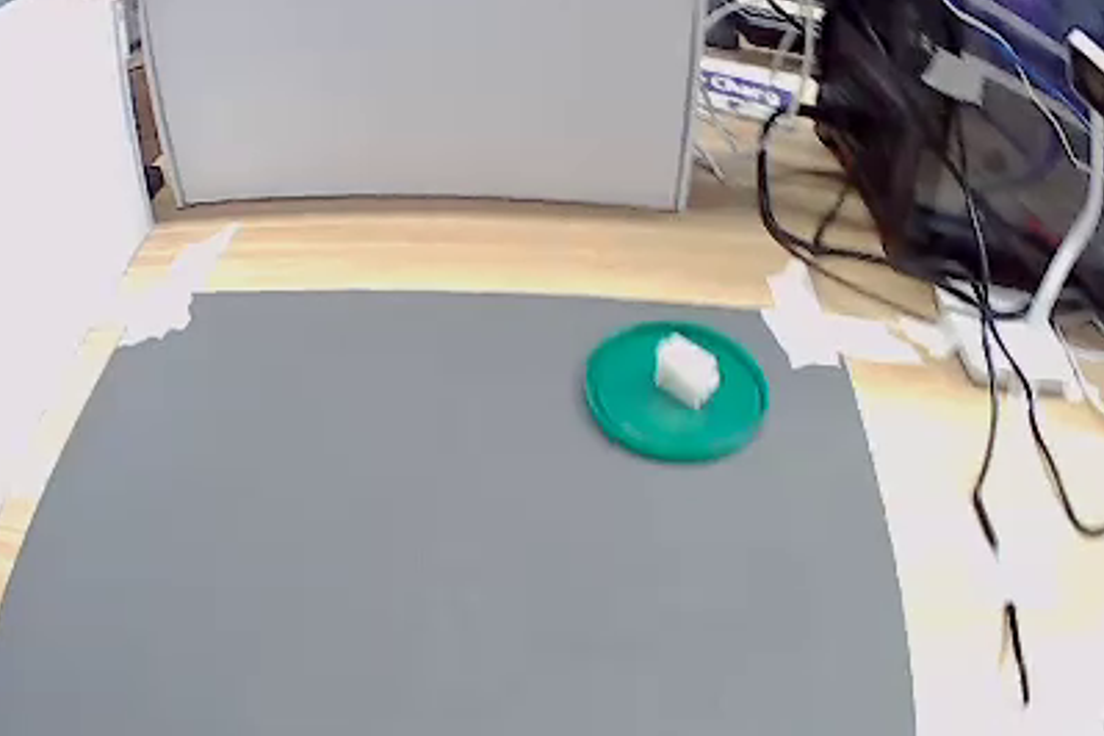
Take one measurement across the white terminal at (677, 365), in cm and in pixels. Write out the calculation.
Real size ≈ 3.2 cm
Edge pixels: (656, 352), (715, 389)
Size in pixels = √((715 - 656)² + (389 - 352)²) = 70 px
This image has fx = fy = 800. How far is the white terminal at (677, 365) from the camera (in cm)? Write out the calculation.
Depth = focal length × real size / size in pixels = 800 × 3.2 / 70 = 36.6 cm
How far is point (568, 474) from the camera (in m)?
0.326
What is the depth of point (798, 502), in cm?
30.9
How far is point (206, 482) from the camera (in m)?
0.329
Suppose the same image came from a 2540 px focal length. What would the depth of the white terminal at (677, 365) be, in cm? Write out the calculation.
Depth = focal length × real size / size in pixels = 2540 × 3.2 / 70 = 116.1 cm
